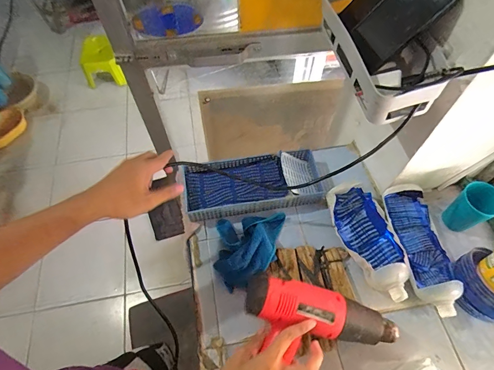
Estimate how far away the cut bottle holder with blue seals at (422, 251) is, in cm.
60.9
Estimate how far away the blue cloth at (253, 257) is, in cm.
61.9
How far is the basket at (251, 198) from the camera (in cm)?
69.8
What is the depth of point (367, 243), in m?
0.581
